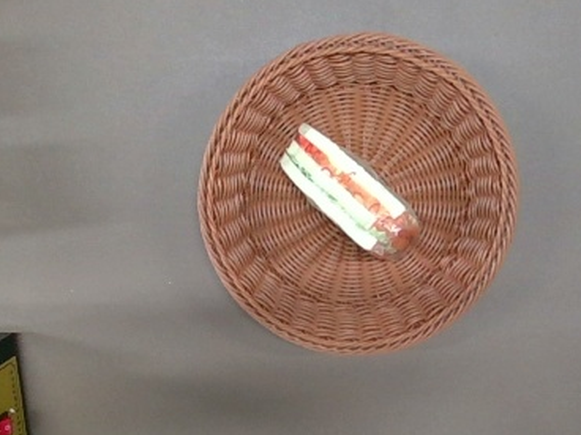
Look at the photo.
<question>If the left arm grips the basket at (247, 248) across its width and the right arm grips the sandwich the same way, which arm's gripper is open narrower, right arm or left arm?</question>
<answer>right arm</answer>
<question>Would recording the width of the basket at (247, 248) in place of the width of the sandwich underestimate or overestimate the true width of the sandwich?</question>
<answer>overestimate</answer>
